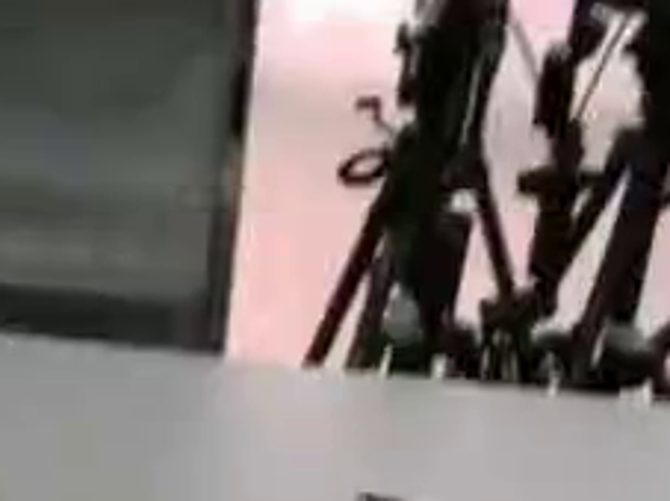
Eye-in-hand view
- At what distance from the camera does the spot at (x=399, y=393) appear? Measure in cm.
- It's about 59.2 cm away.
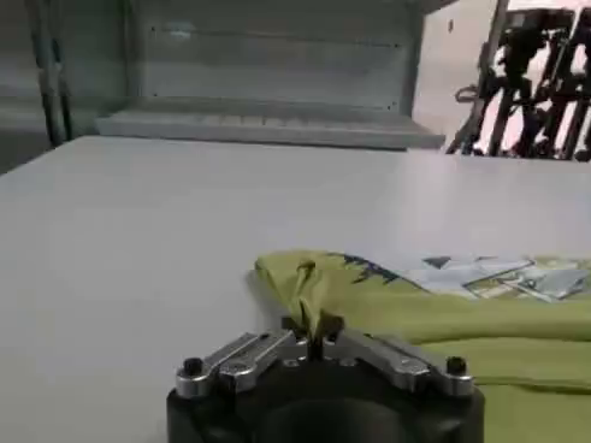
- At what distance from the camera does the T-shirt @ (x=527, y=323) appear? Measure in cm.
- It's about 22.4 cm away.
